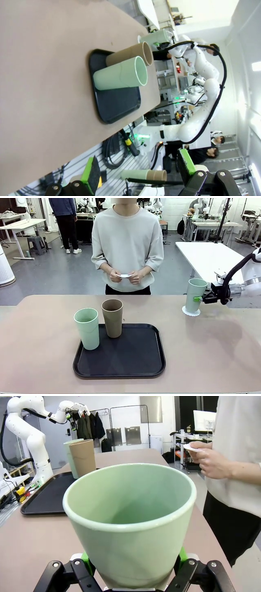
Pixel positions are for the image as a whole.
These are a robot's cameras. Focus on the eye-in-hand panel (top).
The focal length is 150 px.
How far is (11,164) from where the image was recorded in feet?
0.667

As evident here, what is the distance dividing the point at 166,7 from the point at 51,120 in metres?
4.711

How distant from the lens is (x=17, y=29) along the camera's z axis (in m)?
0.236

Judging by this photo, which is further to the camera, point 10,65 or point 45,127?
point 45,127

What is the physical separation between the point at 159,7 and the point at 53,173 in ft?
15.857

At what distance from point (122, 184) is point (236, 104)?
491.4 cm

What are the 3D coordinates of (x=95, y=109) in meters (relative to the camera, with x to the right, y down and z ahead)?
(-0.112, 0.031, 0.463)

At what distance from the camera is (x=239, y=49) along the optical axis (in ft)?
10.301

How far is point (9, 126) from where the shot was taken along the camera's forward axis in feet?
0.714

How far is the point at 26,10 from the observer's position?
25.0cm

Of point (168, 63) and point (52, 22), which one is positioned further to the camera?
point (168, 63)

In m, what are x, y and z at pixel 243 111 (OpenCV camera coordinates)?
(3.220, 0.312, 3.375)

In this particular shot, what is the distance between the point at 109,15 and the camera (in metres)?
0.602

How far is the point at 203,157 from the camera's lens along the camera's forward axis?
2.125m

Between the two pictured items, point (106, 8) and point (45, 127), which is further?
point (106, 8)

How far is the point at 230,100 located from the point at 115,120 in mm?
5083

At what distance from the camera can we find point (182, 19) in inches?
152.45
